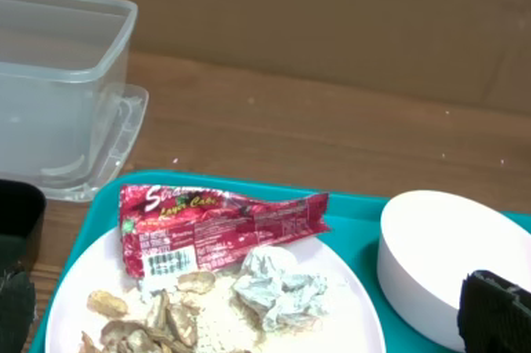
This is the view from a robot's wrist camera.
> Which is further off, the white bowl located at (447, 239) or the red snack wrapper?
the white bowl
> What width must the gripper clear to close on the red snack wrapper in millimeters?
about 47 mm
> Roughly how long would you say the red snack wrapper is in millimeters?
about 135 mm
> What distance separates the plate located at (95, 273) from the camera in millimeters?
about 273 mm
